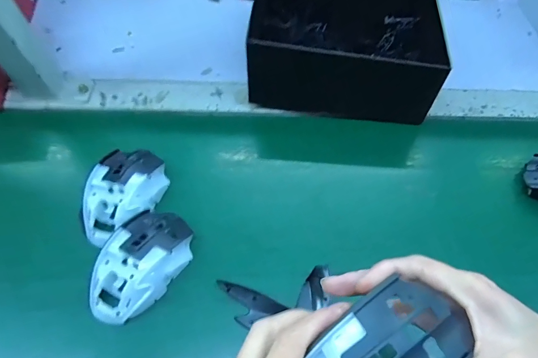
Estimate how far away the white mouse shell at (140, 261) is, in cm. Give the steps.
Edges: (180, 217), (94, 316)
Real span ≈ 12.6 cm
Apparent span = √((180 − 94)² + (316 − 217)²) = 131 px
Focal length ≈ 350 px
Distance = focal length × real span / apparent span = 350 × 12.6 / 131 = 33.7 cm
